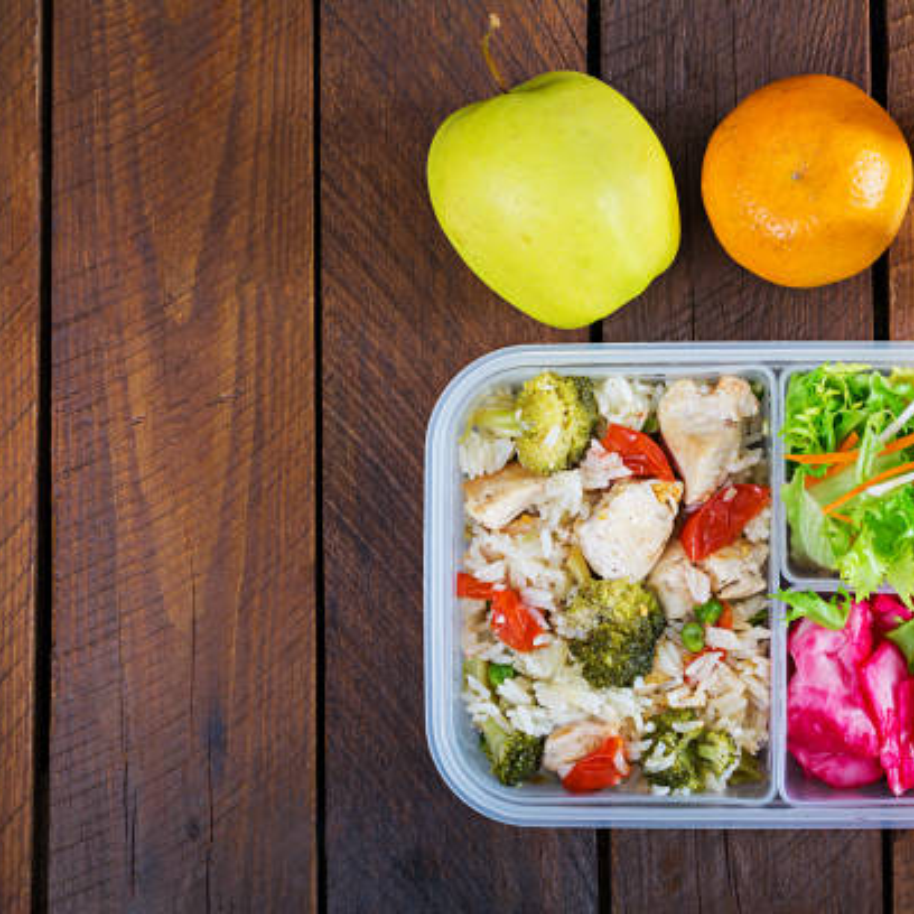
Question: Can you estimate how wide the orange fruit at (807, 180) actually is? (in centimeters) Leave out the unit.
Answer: 6.2

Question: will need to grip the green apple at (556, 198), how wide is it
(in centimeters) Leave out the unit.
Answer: 7.4

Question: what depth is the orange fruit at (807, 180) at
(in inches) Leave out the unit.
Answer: 16.3

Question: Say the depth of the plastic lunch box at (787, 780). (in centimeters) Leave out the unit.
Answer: 45.4

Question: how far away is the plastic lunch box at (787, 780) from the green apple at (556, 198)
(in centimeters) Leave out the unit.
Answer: 19.5

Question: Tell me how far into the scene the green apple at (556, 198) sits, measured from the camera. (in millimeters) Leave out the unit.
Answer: 412

